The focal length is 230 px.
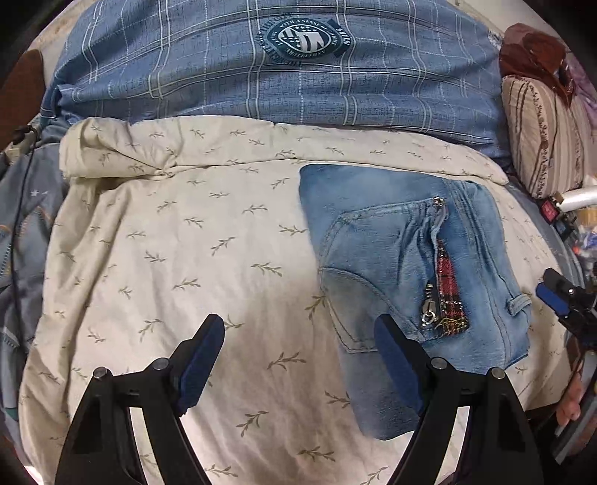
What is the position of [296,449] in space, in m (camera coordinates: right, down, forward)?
(0.000, 0.137, 0.118)

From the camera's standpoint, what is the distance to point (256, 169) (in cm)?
28.2

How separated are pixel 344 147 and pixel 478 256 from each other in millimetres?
244

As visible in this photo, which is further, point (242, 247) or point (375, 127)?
point (375, 127)

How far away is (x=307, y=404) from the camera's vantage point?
0.137 meters

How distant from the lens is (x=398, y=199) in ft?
0.567

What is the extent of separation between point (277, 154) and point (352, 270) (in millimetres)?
217

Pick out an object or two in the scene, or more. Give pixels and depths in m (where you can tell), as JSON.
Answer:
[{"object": "cable", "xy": [17, 224]}, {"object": "blue plaid duvet", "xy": [280, 75], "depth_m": 0.288}, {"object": "striped pillow", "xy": [541, 138]}, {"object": "cream leaf-print sheet", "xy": [187, 243], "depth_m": 0.210}]

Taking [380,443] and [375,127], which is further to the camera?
[375,127]

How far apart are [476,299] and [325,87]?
1.231 feet

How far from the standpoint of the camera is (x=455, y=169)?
1.011 ft

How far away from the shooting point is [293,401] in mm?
138

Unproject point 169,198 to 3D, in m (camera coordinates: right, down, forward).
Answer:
(-0.161, -0.073, 0.249)

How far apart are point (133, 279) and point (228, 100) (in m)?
0.304

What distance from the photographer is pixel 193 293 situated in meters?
0.179

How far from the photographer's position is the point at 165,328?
155mm

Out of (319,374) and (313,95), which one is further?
(313,95)

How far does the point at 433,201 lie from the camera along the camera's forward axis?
0.171m
